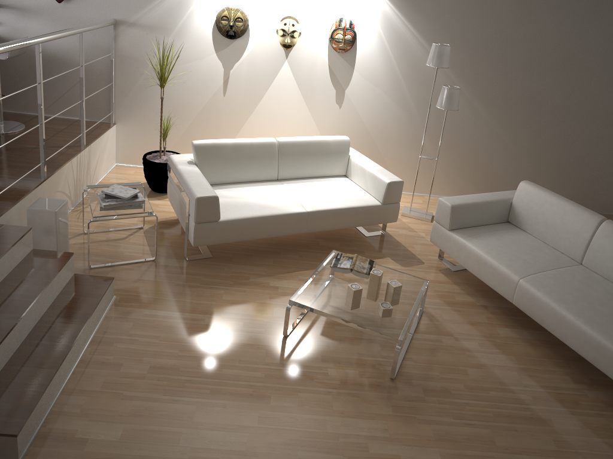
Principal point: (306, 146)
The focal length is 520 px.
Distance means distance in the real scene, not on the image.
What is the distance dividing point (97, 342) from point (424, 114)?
370 cm

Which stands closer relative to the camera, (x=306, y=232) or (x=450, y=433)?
(x=450, y=433)

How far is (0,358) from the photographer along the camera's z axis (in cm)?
248

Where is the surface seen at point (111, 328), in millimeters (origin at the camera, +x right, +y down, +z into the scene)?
(-1152, 1078, 3089)

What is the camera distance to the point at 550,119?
5.43m

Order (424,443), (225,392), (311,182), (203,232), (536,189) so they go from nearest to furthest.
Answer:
(424,443) < (225,392) < (203,232) < (536,189) < (311,182)

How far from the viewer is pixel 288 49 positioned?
16.8ft

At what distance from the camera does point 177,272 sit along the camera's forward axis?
3.73m

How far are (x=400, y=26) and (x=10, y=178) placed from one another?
3623mm

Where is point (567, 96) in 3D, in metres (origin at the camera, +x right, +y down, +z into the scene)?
(2.66, -0.50, 5.36)

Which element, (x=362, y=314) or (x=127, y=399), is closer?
(x=127, y=399)

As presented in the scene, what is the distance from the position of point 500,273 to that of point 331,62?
103 inches

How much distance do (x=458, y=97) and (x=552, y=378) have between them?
7.92 ft

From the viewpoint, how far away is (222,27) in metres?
5.06

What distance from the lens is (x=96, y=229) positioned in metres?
4.18

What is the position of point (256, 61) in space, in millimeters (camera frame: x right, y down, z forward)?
(-496, -841, 5206)

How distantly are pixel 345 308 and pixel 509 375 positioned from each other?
1.04m

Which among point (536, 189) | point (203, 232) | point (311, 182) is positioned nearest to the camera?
point (203, 232)

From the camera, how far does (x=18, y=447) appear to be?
2.21 metres

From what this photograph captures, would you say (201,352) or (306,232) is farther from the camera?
(306,232)

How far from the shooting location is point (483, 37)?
516cm

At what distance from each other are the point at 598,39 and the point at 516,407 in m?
3.82

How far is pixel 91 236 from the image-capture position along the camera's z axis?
13.3ft
